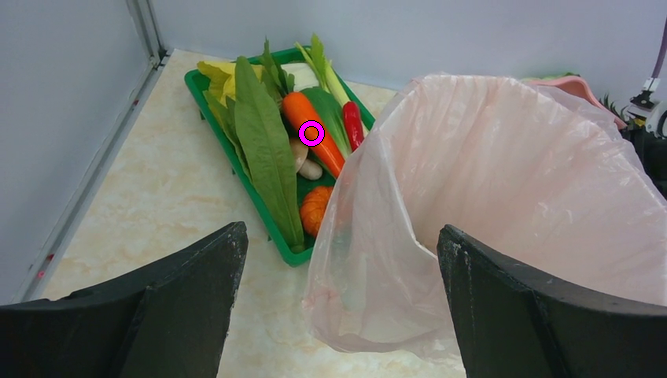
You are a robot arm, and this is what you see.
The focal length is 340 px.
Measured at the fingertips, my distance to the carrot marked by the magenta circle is 354 mm.
